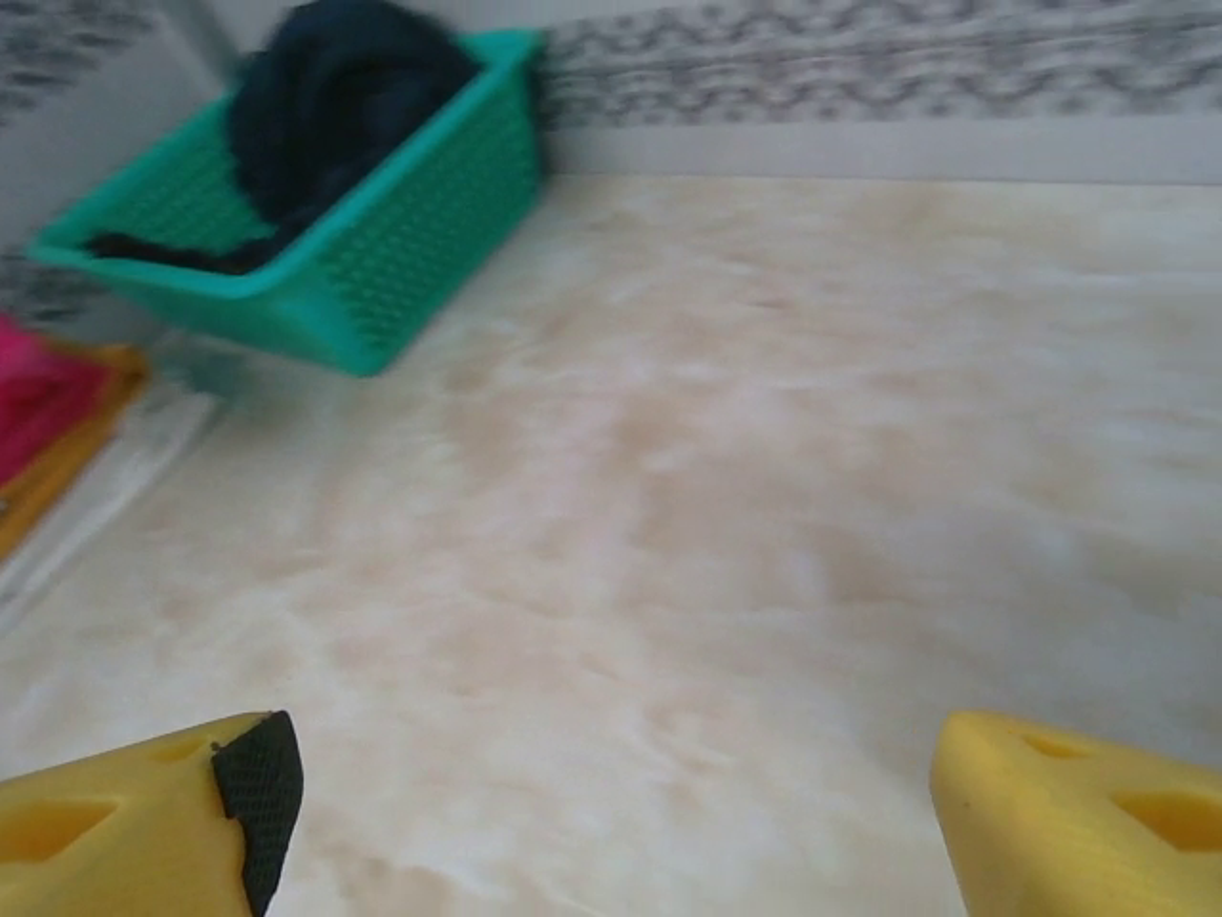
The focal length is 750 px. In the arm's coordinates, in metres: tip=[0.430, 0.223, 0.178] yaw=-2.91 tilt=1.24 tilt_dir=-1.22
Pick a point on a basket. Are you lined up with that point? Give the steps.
Basket: at (363, 249)
Going straight down, the gripper lands: below the picture
Offset right in the picture ≈ -0.169 m
Offset up in the picture ≈ 0.339 m
Picture right, in the arm's axes = (cos(yaw), sin(yaw)) = (cos(-2.91), sin(-2.91)) = (-0.973, -0.230)
Picture up, in the arm's axes = (-sin(yaw), cos(yaw)) = (0.230, -0.973)
Move = offset right × picture right + offset up × picture up = -0.169 × (-0.973, -0.230) + 0.339 × (0.230, -0.973) = (0.242, -0.291) m
Target = tip + move = (0.430, 0.223) + (0.242, -0.291) = (0.672, -0.068) m
Length of the move = √(0.242² + (-0.291)²) = 0.378 m
Lined up (within 0.02 m)? 0.378 ≥ 0.02, so no
